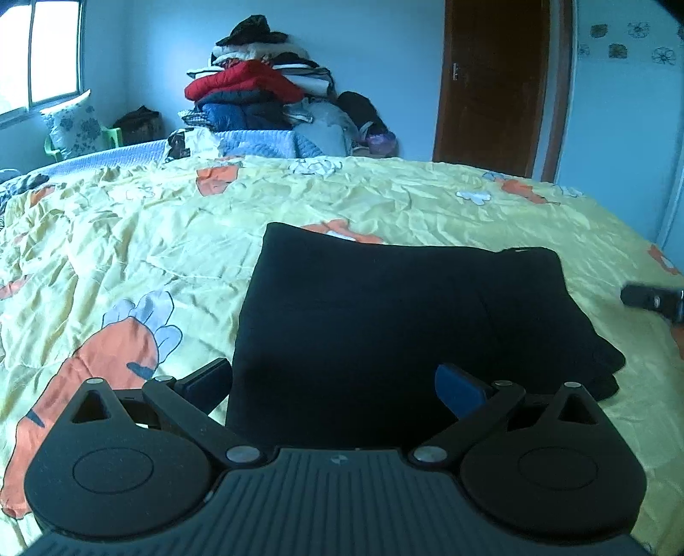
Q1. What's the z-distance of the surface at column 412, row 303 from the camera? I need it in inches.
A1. 8.6 in, roughly.

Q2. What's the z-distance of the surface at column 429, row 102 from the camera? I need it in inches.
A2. 79.9 in, roughly.

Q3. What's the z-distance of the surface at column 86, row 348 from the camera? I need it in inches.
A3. 7.7 in, roughly.

